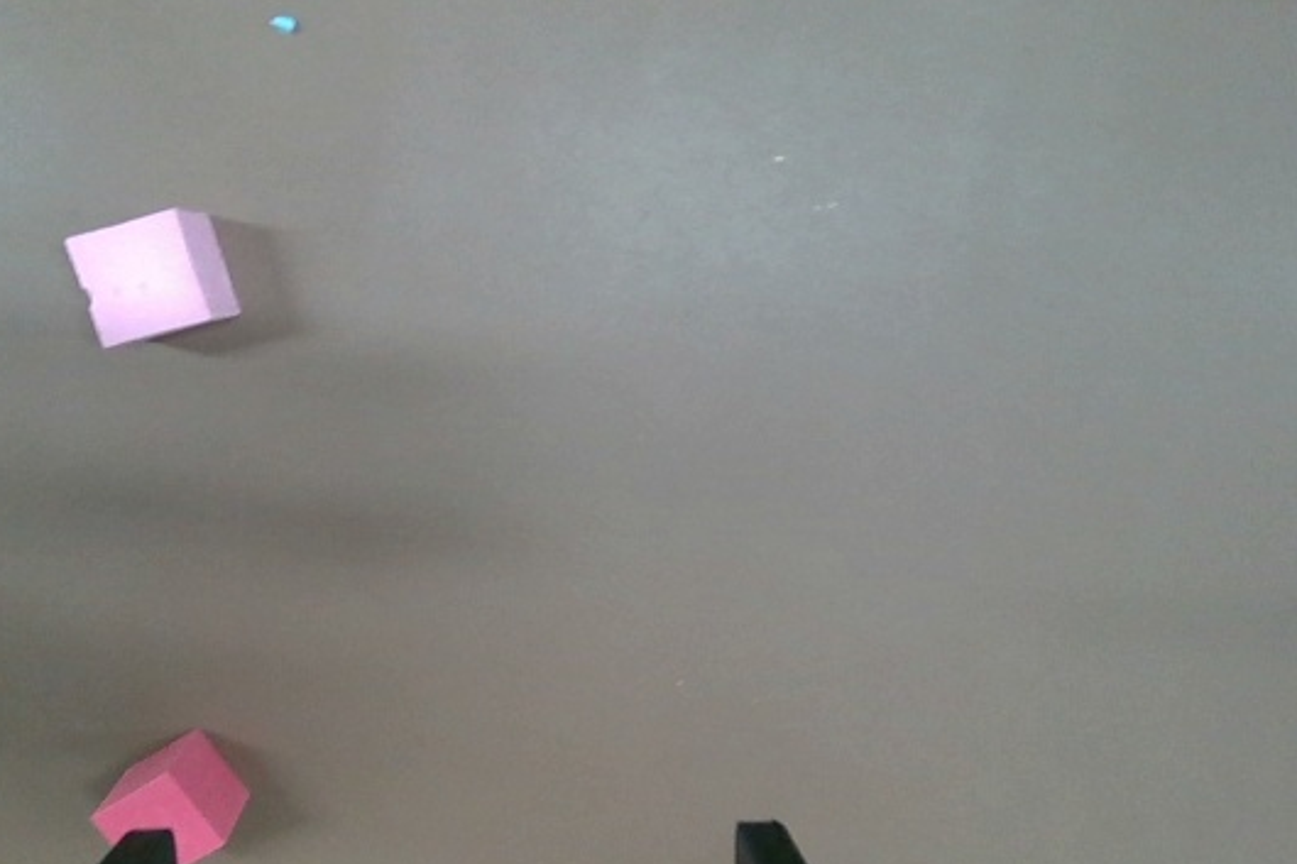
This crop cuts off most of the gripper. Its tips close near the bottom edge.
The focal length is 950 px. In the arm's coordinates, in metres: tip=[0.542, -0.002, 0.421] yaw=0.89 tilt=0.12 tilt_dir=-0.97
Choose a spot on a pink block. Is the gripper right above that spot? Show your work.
Pink block: at (150, 272)
Where the gripper would land: (521, 430)
Gap right in the image: about -0.194 m
Gap up in the image: about 0.095 m
Image right, in the arm's axes = (cos(yaw), sin(yaw)) = (cos(0.89), sin(0.89)) = (0.629, 0.777)
Image up, in the arm's axes = (-sin(yaw), cos(yaw)) = (-0.777, 0.629)
Move = gap right * image right + gap up * image up = -0.194 * (0.629, 0.777) + 0.095 * (-0.777, 0.629) = (-0.196, -0.091) m
Goal = tip + move = (0.542, -0.002) + (-0.196, -0.091) = (0.346, -0.093) m
Distance to move = sqrt((-0.196)^2 + (-0.091)^2) = 0.216 m
Lined up (within 0.02 m)? 0.216 >= 0.02, so no
